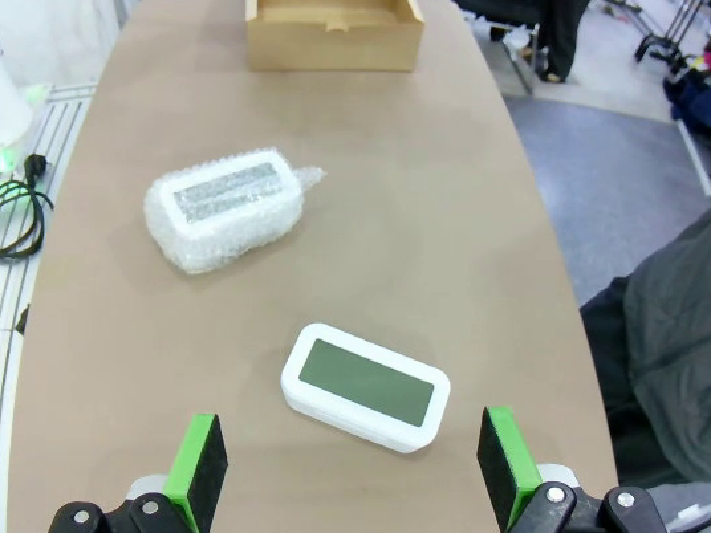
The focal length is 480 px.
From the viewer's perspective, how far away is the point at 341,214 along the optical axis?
530 millimetres

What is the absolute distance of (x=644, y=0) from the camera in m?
3.218

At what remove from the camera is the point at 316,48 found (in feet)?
2.039

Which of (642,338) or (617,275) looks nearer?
(642,338)

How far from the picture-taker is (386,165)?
0.575m

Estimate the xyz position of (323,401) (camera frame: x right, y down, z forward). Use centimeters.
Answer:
(-2.6, 10.8, 37.6)

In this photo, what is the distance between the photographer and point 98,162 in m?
0.535

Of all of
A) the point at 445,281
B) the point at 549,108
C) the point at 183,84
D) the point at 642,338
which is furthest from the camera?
the point at 549,108

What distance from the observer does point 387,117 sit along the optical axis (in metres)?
0.621

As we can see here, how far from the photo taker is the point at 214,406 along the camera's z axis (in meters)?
0.408

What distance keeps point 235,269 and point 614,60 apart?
3.064 metres

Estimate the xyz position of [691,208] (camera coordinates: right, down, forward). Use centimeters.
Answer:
(167.0, -30.1, 198.3)

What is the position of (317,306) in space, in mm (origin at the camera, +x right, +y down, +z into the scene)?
(-37, 39, 470)

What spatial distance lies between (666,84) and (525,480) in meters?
3.328

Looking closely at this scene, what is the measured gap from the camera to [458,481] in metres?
0.395

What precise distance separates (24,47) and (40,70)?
14.3 cm

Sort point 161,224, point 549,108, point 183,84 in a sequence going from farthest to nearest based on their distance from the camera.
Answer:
1. point 549,108
2. point 183,84
3. point 161,224

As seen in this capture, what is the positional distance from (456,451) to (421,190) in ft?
0.977

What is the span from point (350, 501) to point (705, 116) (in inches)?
112.89

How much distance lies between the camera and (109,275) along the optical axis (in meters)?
0.461

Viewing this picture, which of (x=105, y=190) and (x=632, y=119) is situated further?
(x=632, y=119)

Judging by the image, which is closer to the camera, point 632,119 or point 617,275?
point 617,275

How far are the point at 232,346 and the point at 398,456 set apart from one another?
0.183 metres
